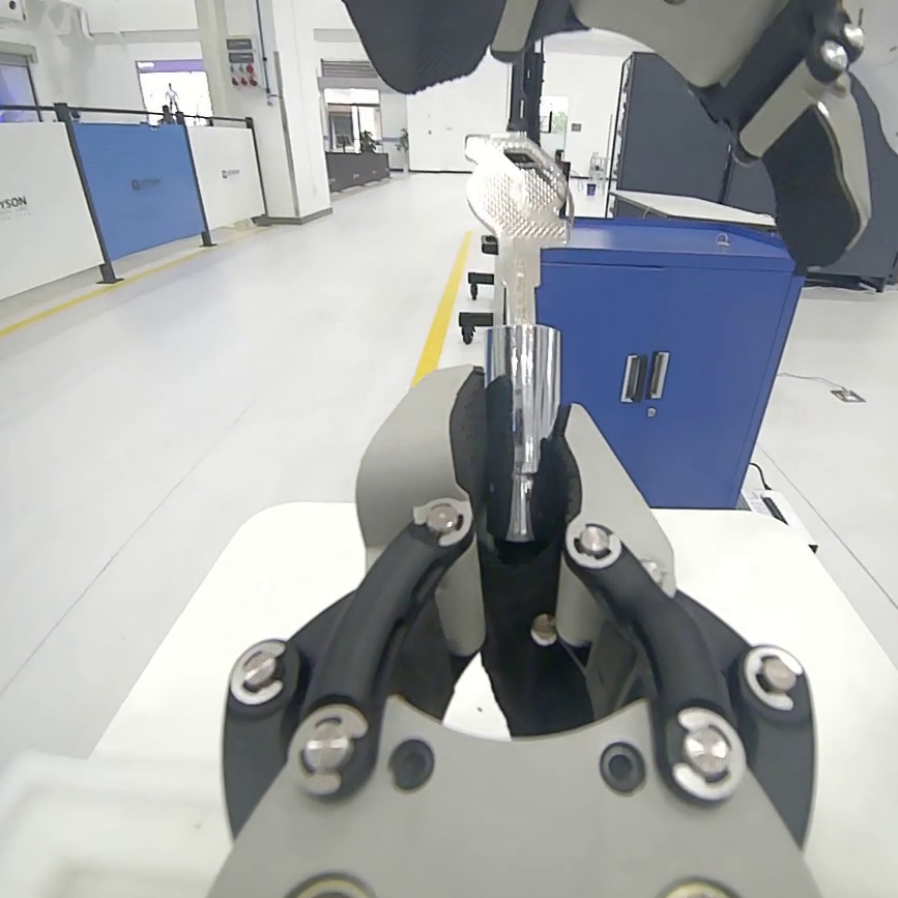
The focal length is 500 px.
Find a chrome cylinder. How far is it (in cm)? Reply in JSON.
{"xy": [520, 356], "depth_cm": 11.7}
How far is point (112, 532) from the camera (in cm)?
129.3
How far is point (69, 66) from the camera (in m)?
4.73
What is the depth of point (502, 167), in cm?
12.6
